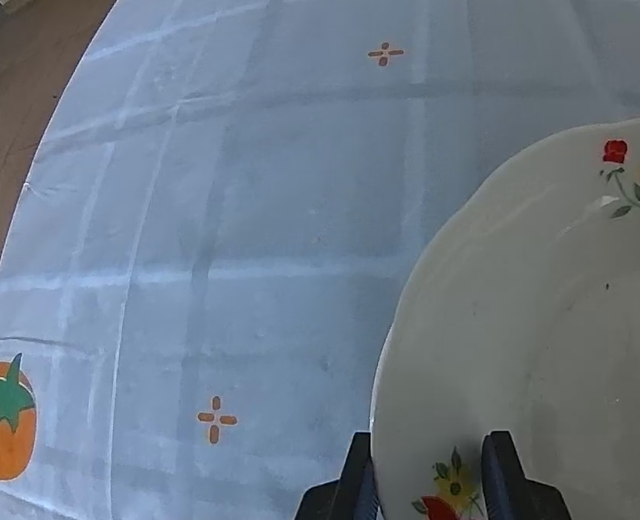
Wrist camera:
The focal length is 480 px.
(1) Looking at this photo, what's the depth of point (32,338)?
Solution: That's 10.5 inches.
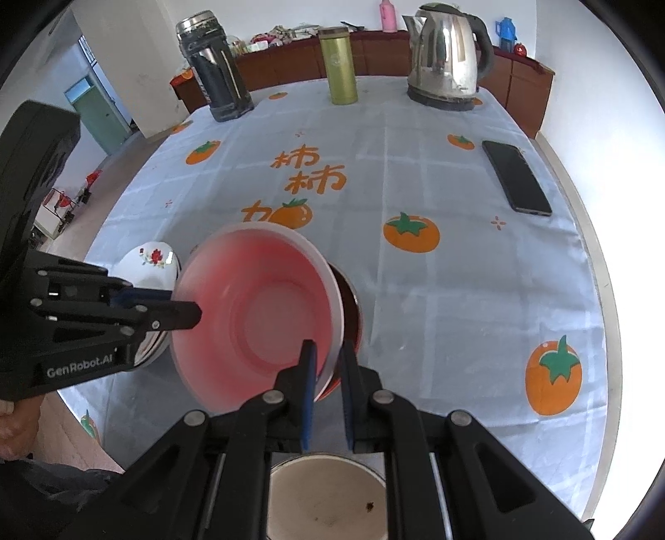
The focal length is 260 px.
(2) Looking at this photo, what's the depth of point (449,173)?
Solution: That's 11.9 inches.
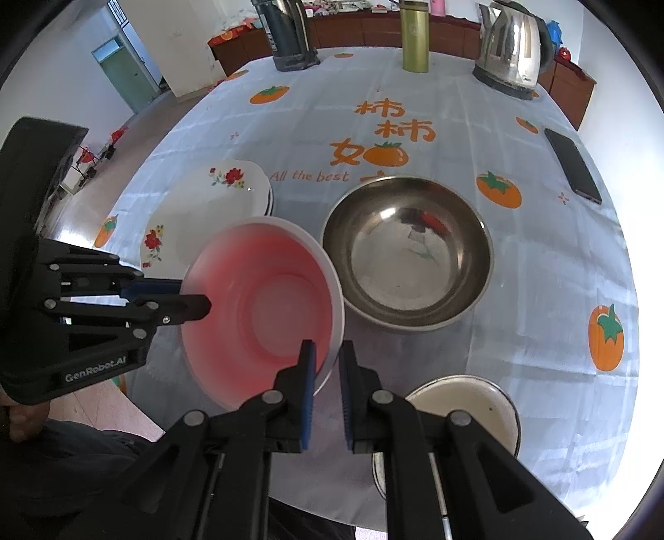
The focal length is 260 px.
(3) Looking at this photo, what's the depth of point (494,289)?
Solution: That's 7.8 inches.
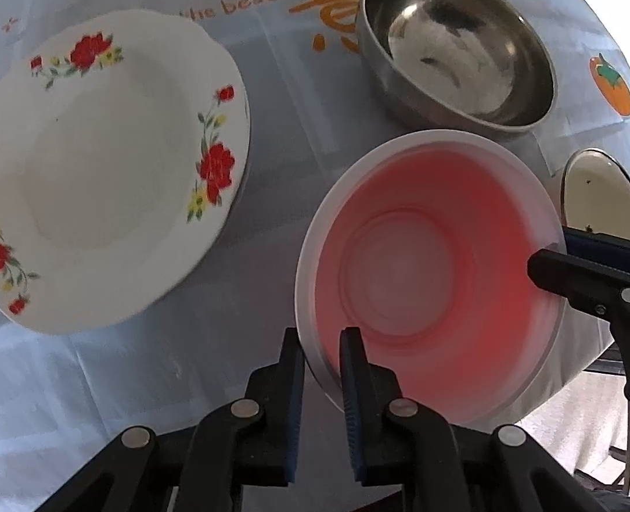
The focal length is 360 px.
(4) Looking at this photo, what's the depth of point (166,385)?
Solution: That's 6.7 inches.
